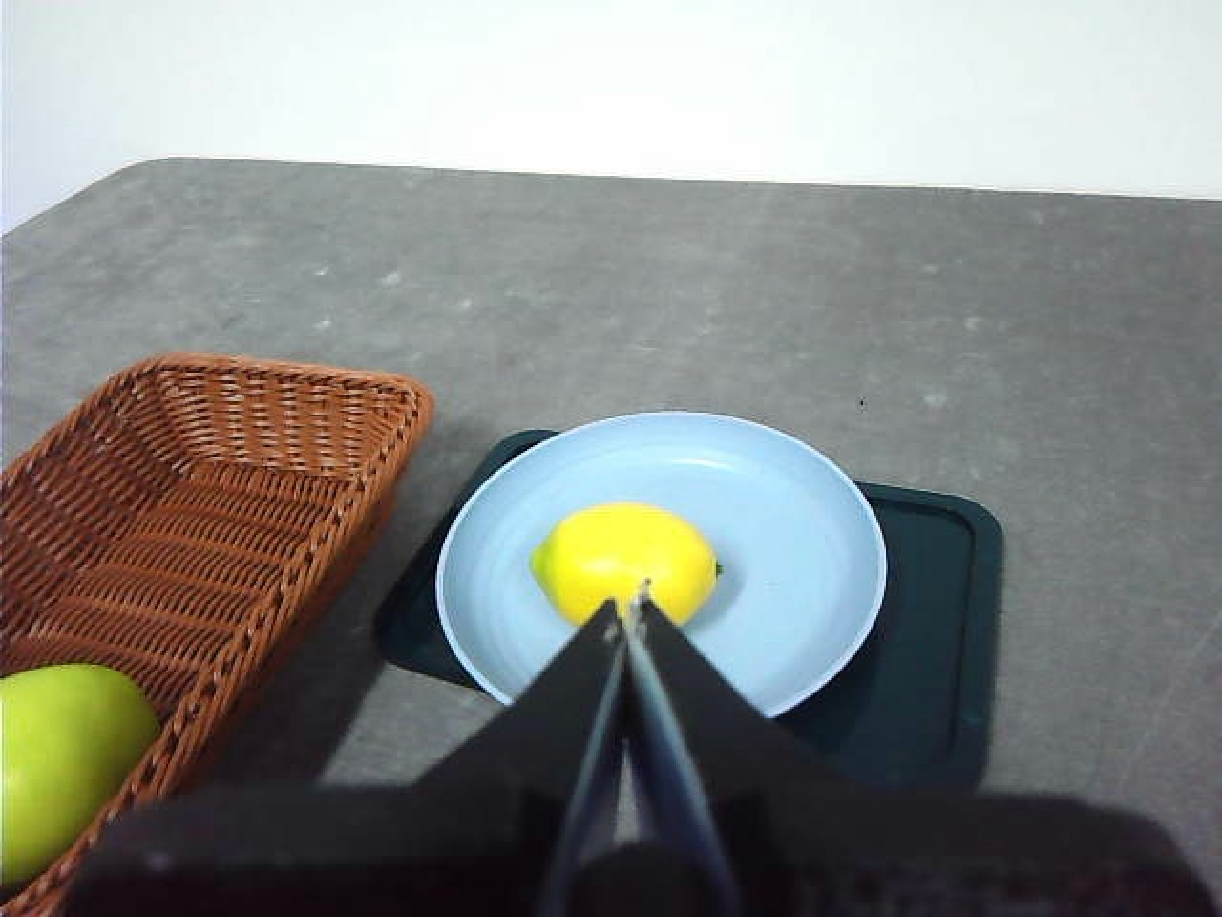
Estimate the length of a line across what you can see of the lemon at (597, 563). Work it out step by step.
True span ≈ 7.7 cm
Edges: (531, 563), (716, 563)
Apparent span = 716 − 531 = 185 px
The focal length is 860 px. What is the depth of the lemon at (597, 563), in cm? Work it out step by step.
Distance = focal length × true span ÷ apparent span = 860 × 7.7 ÷ 185 = 35.8 cm
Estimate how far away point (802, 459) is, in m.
0.417
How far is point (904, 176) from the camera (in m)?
0.683
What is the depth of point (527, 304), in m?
0.612
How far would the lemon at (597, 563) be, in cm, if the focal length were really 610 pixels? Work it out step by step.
Distance = focal length × true span ÷ apparent span = 610 × 7.7 ÷ 185 = 25.4 cm
